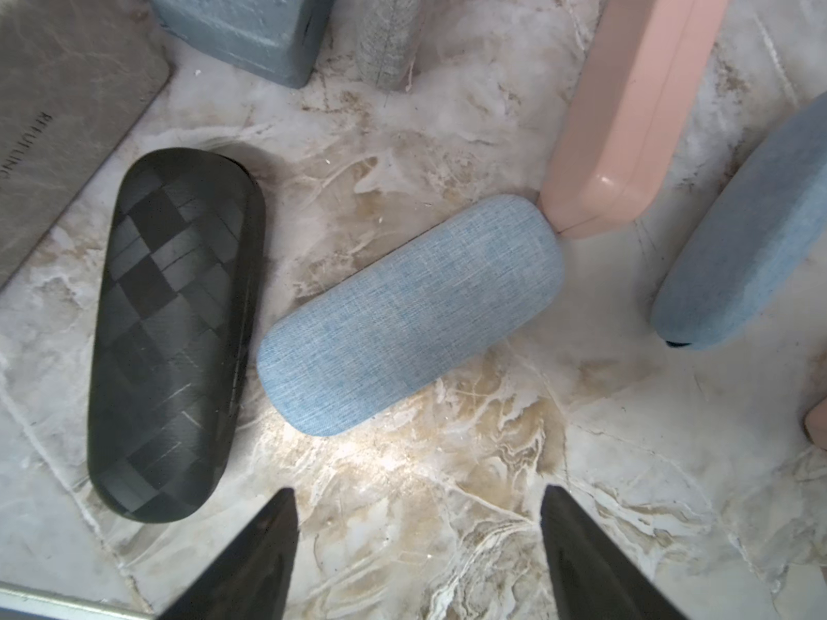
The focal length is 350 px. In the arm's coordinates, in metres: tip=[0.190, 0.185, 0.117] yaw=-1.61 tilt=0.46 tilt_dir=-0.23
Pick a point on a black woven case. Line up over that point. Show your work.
Black woven case: pixel (175, 332)
Where the gripper would land: (406, 401)
Offset right in the picture ≈ -0.101 m
Offset up in the picture ≈ 0.040 m
Picture right, in the arm's axes = (cos(yaw), sin(yaw)) = (cos(-1.61), sin(-1.61)) = (-0.039, -0.999)
Picture up, in the arm's axes = (-sin(yaw), cos(yaw)) = (0.999, -0.039)
Move = offset right × picture right + offset up × picture up = -0.101 × (-0.039, -0.999) + 0.040 × (0.999, -0.039) = (0.044, 0.099) m
Target = tip + move = (0.190, 0.185) + (0.044, 0.099) = (0.234, 0.284) m
Length of the move = √(0.044² + 0.099²) = 0.108 m
Lined up before moving (within 0.02 m)? 0.108 ≥ 0.02, so no
